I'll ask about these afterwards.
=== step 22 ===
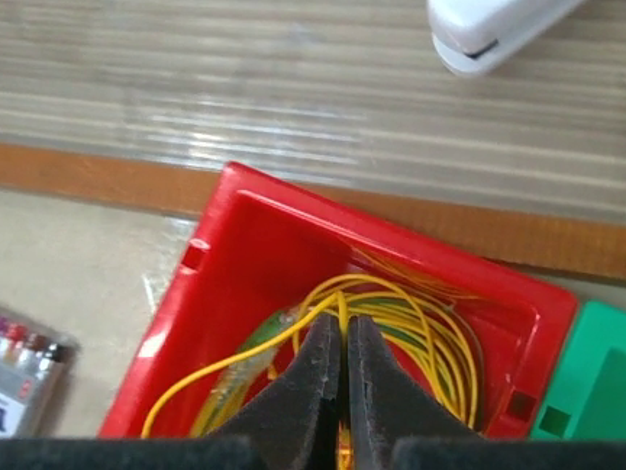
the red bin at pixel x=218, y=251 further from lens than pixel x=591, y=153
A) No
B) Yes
A

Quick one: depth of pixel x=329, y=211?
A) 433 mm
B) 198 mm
B

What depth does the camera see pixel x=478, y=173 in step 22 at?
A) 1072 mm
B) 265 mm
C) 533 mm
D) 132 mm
B

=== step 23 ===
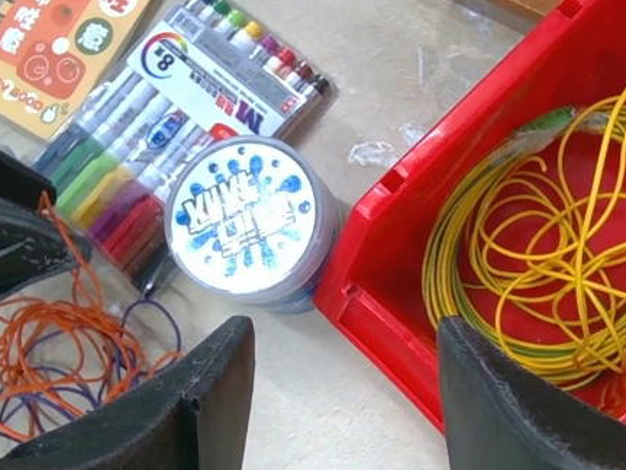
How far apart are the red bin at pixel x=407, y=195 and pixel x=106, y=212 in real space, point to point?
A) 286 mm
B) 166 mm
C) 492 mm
B

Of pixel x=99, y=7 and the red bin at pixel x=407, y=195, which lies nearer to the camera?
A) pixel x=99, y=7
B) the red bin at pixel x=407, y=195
B

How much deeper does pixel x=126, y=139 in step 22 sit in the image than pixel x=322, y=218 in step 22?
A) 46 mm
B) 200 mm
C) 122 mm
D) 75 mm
C

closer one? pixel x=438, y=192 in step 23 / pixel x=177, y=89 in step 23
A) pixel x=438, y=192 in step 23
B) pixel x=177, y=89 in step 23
A

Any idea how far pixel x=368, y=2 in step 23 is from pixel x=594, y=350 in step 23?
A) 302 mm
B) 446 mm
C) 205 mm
C

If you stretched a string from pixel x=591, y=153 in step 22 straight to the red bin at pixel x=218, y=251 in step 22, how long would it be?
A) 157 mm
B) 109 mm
A

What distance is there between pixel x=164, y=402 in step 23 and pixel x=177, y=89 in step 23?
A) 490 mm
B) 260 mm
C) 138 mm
B

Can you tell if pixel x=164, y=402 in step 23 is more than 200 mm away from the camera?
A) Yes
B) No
B

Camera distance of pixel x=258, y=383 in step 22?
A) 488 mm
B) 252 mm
B

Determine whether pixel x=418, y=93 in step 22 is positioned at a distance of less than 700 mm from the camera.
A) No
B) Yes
B

